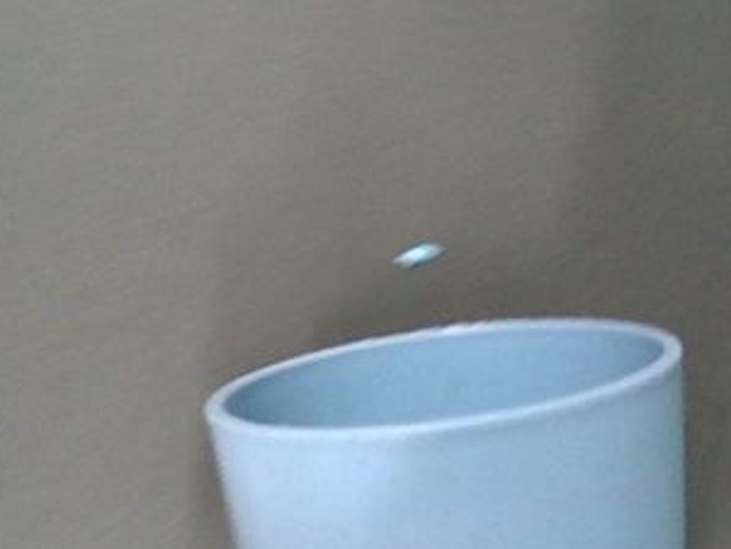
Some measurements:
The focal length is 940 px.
Give me the direct distance from the surface at 450,309 to the surface at 435,521. In inches, please.
approximately 2.5 inches
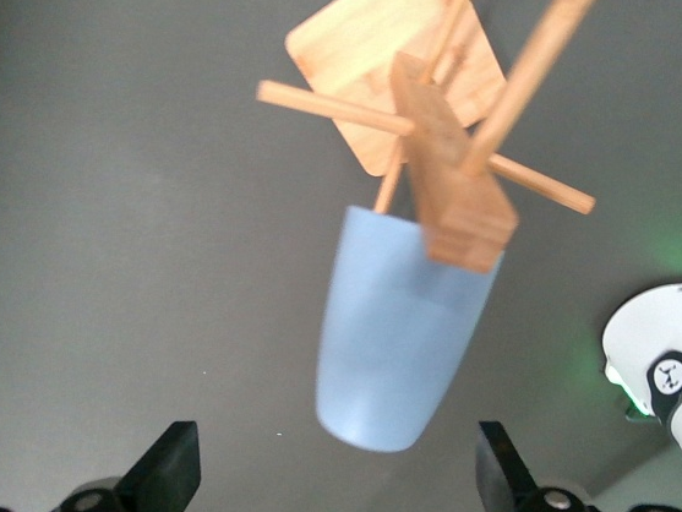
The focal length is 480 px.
Give me the direct distance from the surface at 164,265 to the cup at 397,333. In inches, please.
approximately 17.1 inches
